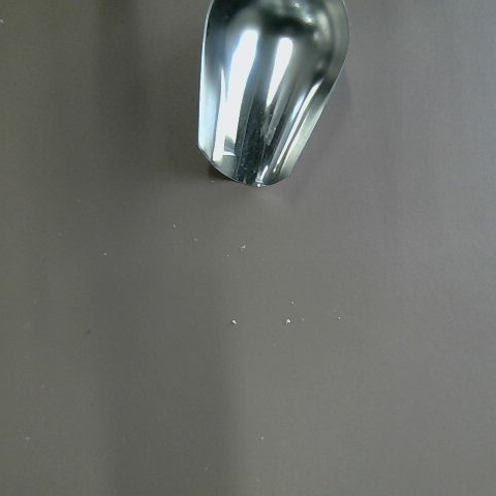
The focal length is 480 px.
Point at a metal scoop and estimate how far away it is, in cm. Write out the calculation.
Location: (273, 52)
Edge pixels: (200, 87), (329, 94)
Size in the image = sqrt((329 - 200)**2 + (94 - 87)**2) = 129 px
Real size ~ 8.7 cm
Depth = focal length * real size / size in the image = 480 * 8.7 / 129 = 32.4 cm
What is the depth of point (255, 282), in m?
0.351
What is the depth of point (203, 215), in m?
0.352
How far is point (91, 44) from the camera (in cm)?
35.4
